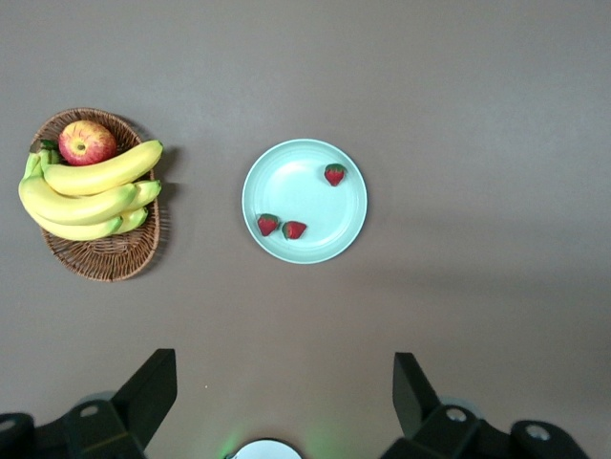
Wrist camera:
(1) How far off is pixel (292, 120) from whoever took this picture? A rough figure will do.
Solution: I'd estimate 59 cm.
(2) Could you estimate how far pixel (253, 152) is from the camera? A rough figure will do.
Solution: It's roughly 60 cm from the lens.
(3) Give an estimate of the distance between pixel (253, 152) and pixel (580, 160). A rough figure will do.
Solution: About 52 cm apart.
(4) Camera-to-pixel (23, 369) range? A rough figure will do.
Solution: It's roughly 70 cm from the lens.
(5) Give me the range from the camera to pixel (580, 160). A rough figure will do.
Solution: 58 cm.
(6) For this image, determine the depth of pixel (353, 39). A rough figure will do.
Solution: Roughly 56 cm.
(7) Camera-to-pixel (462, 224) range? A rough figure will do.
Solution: It's about 61 cm away.
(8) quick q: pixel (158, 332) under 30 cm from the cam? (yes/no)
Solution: no
